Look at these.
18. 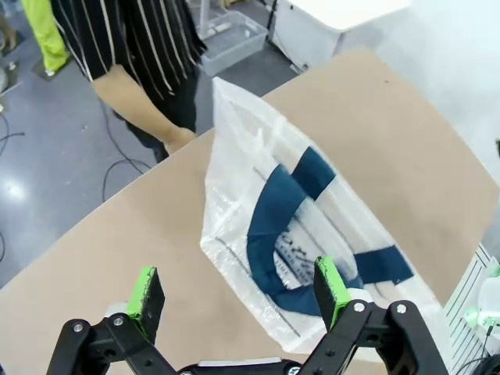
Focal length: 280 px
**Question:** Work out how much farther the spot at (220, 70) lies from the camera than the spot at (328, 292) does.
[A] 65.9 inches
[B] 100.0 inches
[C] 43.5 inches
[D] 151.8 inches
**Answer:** [A] 65.9 inches

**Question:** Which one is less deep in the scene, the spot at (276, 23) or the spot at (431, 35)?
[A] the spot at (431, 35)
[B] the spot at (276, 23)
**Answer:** [A] the spot at (431, 35)

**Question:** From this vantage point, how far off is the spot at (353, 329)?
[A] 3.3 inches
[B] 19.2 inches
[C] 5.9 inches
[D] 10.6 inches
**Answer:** [A] 3.3 inches

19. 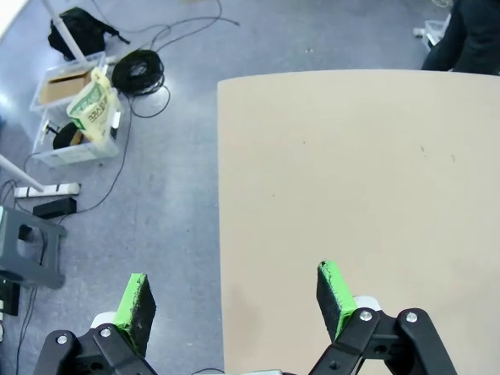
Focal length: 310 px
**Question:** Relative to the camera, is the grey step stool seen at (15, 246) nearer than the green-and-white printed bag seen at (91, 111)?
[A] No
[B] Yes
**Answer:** [B] Yes

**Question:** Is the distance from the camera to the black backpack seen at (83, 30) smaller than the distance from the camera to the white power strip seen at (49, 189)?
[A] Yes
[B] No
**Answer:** [B] No

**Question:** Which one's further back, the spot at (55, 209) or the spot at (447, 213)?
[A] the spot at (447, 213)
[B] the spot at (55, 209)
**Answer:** [B] the spot at (55, 209)

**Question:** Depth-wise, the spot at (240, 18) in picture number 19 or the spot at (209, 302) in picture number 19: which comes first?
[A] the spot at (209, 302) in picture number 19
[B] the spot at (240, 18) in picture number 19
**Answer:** [A] the spot at (209, 302) in picture number 19

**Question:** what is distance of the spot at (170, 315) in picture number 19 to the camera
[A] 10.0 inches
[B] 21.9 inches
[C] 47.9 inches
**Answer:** [C] 47.9 inches

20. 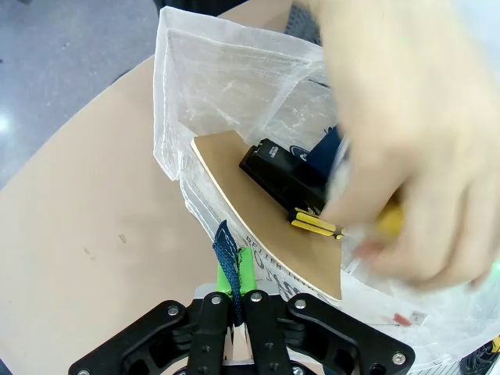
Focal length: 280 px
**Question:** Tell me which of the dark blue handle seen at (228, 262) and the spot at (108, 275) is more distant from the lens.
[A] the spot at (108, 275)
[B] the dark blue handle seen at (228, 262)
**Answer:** [A] the spot at (108, 275)

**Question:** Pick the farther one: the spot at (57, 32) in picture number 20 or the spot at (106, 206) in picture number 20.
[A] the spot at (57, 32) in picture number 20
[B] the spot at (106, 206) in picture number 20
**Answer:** [A] the spot at (57, 32) in picture number 20

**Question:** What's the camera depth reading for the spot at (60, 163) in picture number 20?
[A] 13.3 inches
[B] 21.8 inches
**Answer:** [A] 13.3 inches

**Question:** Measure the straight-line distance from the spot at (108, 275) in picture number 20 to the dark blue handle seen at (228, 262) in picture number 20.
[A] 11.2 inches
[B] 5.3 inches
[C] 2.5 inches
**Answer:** [A] 11.2 inches

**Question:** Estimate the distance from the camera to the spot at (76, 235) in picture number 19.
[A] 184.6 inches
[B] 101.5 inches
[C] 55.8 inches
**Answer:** [C] 55.8 inches

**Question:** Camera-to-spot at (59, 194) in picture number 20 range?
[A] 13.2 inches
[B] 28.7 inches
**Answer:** [A] 13.2 inches

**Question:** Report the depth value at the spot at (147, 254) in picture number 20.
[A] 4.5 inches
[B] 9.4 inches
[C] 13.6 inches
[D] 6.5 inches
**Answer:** [C] 13.6 inches

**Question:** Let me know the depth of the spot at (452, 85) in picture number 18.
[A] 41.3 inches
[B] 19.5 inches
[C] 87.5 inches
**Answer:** [A] 41.3 inches

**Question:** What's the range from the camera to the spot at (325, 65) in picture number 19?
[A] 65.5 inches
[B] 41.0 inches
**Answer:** [A] 65.5 inches

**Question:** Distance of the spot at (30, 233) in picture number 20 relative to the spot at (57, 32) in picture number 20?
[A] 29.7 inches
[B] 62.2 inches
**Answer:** [B] 62.2 inches

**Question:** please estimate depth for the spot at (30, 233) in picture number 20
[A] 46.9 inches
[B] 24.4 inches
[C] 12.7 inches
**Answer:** [C] 12.7 inches

